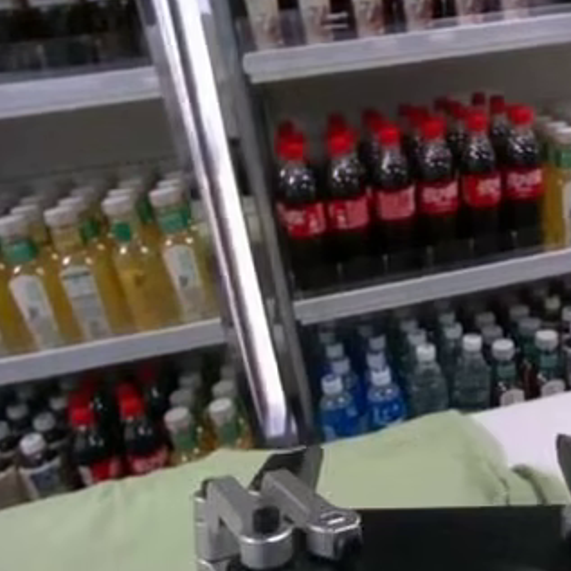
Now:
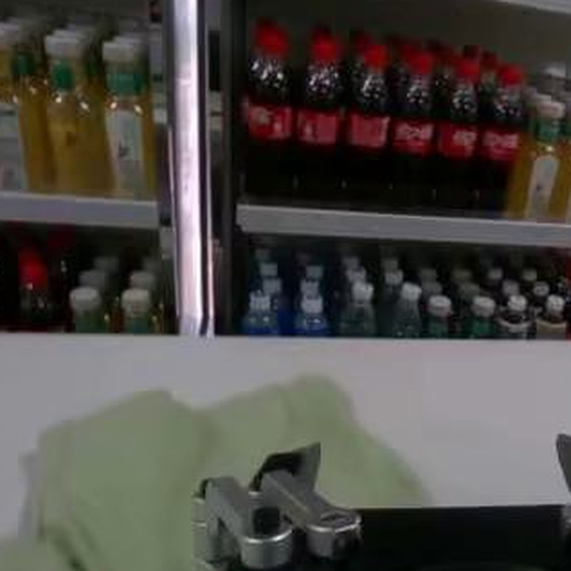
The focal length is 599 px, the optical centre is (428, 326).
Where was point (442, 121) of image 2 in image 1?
[463, 176]
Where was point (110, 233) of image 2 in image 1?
[188, 354]
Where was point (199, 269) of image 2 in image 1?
[270, 368]
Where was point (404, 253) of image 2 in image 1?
[459, 304]
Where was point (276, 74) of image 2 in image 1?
[302, 176]
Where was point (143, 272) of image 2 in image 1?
[223, 382]
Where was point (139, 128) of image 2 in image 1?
[193, 257]
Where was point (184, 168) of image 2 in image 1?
[238, 280]
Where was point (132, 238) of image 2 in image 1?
[207, 353]
